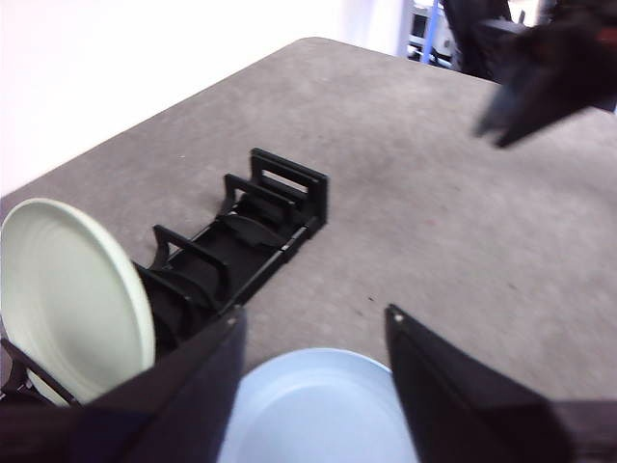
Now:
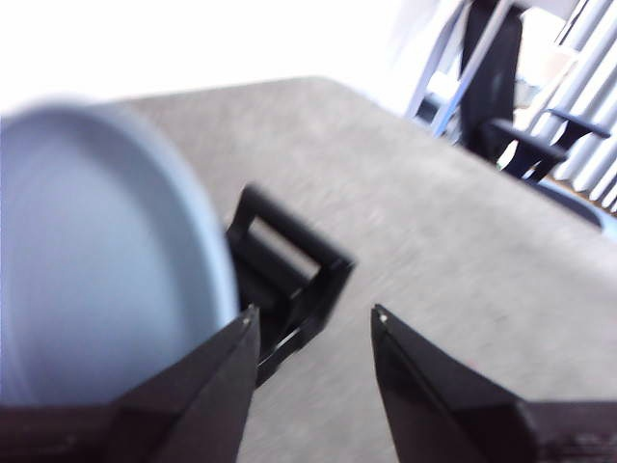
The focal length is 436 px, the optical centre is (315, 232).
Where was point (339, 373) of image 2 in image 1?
[337, 247]
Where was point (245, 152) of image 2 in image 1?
[254, 124]
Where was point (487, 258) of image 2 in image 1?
[450, 150]
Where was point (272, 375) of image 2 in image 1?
[295, 257]
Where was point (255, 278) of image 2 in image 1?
[268, 202]
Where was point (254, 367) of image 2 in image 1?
on the gripper
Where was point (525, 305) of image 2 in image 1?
[479, 176]
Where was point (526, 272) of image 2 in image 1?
[483, 152]
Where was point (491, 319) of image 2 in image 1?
[448, 193]
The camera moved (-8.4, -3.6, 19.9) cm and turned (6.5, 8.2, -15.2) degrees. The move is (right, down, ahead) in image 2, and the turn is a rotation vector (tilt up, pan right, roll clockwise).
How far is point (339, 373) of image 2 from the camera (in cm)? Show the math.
Same point in image 1: (337, 247)
Lens distortion: small
Corrected for the turn = (337, 247) rotated by (-6.5, -8.2, 15.2) degrees = (264, 294)
Parallax in y = 294 - 373 = -79 px
Pixels from centre = 294 - 232 = 62 px
Depth = (focal length * move down - pixels from centre * move ahead) / parallax = (436 * (-3.6) - 62 * 19.9) / (-79) = (-1569.6 - 1233.8) / (-79) = -2803.4 / (-79) = 35.5 cm
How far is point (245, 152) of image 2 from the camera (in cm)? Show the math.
Same point in image 1: (254, 124)
Lens distortion: small
Corrected for the turn = (254, 124) rotated by (-6.5, -8.2, 15.2) degrees = (216, 152)
Parallax in x = 216 - 245 = -29 px
Pixels from centre = 216 - 315 = -99 px
Depth = (focal length * move right - pixels from centre * move ahead) / parallax = (436 * (-8.4) - (-99) * 19.9) / (-29) = (-3662.4 - (-1970.1)) / (-29) = -1692.3 / (-29) = 58.4 cm
